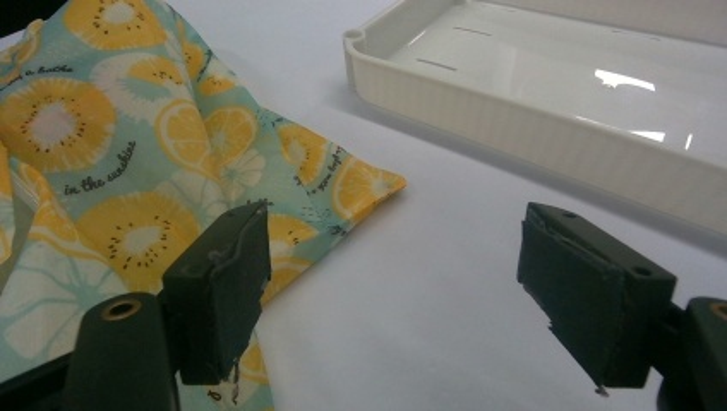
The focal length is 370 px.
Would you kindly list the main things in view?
Fruit-print fabric, white tray, dark gripper jaws, white surface
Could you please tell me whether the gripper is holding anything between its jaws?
No, nothing is held
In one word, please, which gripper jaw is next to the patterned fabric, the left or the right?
Left
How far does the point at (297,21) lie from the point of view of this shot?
36.0 centimetres.
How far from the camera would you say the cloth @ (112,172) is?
15.5 centimetres.
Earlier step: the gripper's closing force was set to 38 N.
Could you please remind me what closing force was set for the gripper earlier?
38 N
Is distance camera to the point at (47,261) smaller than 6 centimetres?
No.
